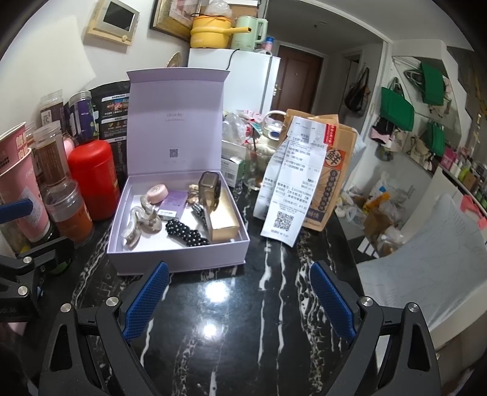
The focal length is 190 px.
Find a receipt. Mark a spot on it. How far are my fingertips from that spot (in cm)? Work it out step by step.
Where the fingertips would meet: at (241, 259), depth ≈ 12.9 cm
Receipt: at (300, 172), depth ≈ 34.2 cm
Ahead = object depth − fingertip depth = 34.2 − 12.9 = 21.3 cm
Right of the fingertips ≈ 11.5 cm
Down from the fingertips ≈ -10.4 cm
Straight-line distance = √(ahead² + right² + down²) = √(21.3² + 11.5² + (-10.4)²) = 26.3 cm
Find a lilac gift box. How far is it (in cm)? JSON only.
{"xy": [176, 105], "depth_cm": 35.9}
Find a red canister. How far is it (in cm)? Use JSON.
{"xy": [92, 167], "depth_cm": 25.7}
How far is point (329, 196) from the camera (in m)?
0.35
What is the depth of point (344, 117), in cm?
222.8
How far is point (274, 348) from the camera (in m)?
0.20
